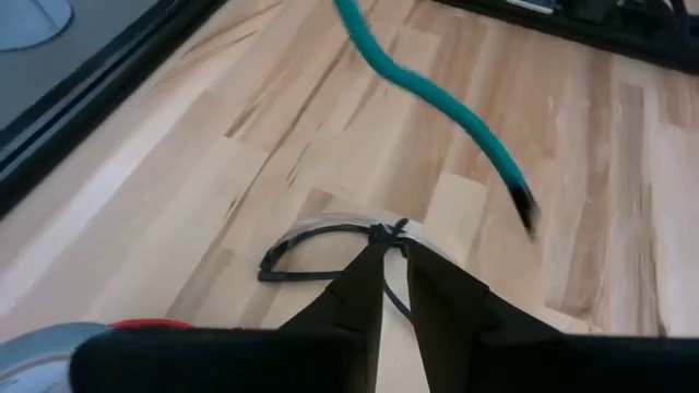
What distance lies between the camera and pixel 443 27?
0.38m

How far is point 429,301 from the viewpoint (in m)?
0.08

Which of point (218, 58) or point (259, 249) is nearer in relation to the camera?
point (259, 249)

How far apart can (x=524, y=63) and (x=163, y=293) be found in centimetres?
37.9

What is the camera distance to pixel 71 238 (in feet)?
0.78

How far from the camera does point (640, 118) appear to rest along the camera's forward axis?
0.33 m

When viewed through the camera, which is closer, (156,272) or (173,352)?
(173,352)

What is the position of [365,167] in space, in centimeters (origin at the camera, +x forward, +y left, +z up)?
(28.2, -1.0, 2.6)

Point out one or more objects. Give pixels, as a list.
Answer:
- thin black cord (306, 276)

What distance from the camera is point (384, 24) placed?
0.37 meters

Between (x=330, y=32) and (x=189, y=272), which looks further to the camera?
(x=330, y=32)

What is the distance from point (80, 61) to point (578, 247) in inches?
73.02

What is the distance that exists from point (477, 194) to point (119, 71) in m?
0.31

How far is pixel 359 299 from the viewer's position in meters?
0.07

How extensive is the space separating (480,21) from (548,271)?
0.931 ft

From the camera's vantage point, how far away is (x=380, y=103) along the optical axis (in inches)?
12.50

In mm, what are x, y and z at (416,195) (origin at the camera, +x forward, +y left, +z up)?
(272, -49, 3)

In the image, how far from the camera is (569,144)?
0.31 metres
